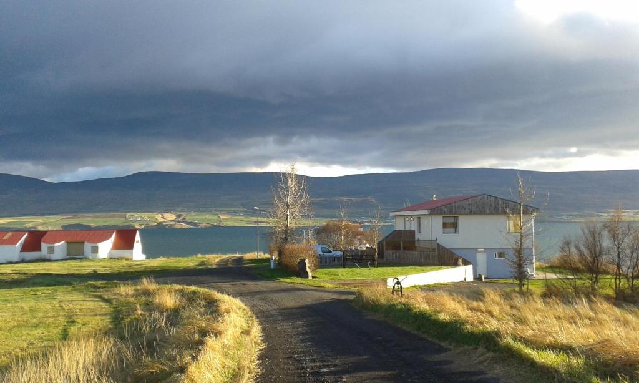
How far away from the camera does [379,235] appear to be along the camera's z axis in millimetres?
50125

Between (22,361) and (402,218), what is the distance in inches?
1505

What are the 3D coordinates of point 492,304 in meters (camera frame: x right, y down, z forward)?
(5.86, 3.84, 17.27)

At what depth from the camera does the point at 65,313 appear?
19.8m

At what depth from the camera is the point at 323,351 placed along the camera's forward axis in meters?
10.1

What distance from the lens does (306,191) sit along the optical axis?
44.9 meters

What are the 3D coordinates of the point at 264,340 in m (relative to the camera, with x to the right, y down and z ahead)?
(-1.22, 3.33, 11.32)

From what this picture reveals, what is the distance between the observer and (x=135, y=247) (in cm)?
6594

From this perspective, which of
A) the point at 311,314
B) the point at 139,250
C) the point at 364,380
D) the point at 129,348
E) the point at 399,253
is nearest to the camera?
the point at 364,380

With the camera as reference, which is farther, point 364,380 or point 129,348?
point 129,348

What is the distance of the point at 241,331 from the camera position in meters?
11.9

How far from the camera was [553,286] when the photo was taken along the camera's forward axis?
28.0 m

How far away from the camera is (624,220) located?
112 feet

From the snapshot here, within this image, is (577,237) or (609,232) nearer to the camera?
(609,232)

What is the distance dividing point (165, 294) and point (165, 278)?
35.9 feet

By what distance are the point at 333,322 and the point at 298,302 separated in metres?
4.45

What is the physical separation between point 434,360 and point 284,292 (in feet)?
41.6

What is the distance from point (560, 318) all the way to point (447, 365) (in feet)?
26.2

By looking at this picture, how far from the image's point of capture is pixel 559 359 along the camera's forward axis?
8.00 meters

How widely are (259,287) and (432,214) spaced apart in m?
21.5

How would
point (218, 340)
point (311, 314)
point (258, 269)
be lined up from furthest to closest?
point (258, 269)
point (311, 314)
point (218, 340)

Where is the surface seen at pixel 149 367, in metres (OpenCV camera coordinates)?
(-2.97, 3.08, 8.88)

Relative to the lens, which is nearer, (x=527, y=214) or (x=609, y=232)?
(x=609, y=232)
